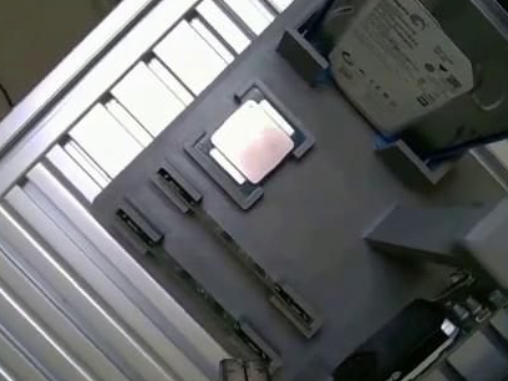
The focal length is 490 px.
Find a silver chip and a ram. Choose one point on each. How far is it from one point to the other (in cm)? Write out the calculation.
Silver chip: at (252, 142), depth ≈ 30.9 cm
Ram: at (235, 252), depth ≈ 32.1 cm
Offset in the image plane ≈ 7.0 cm
Depth offset = 32.1 − 30.9 = 1.2 cm
Distance = √(offset in the image plane² + depth offset²) = √(7.0² + 1.2²) = 7.1 cm
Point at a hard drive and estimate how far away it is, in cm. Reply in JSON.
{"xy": [405, 47], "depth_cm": 22.6}
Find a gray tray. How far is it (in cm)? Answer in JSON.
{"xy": [341, 217], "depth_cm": 32.4}
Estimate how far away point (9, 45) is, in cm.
117.1
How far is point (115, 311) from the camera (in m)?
0.337
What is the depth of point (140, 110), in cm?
33.0
